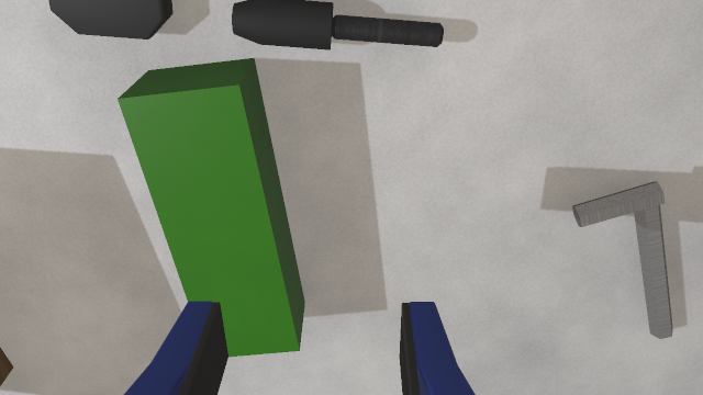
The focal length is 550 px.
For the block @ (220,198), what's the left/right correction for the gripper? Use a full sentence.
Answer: The side-to-side move that centers the gripper on the block @ (220,198) is 0.029 meters left.
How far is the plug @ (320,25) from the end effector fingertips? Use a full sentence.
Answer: The plug @ (320,25) lies roughly 0.077 meters from the fingertips.
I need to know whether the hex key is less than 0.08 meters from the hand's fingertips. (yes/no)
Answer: No.
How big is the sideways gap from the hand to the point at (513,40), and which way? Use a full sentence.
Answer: In the left-right direction, the point at (513,40) is displaced from the claw by 0.053 meters right.
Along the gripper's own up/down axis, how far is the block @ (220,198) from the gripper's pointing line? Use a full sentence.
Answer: Measured in the wrist cam image, the block @ (220,198)'s vertical distance from the end effector's aim line is 0.004 meters up.
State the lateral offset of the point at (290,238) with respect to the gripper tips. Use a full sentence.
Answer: In the left-right direction, the point at (290,238) is displaced from the claw by 0.014 meters left.
